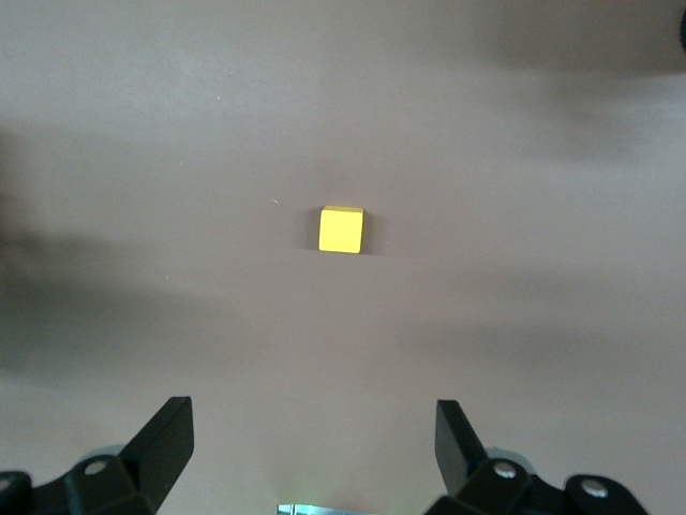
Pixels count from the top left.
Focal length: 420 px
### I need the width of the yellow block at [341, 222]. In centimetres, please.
5

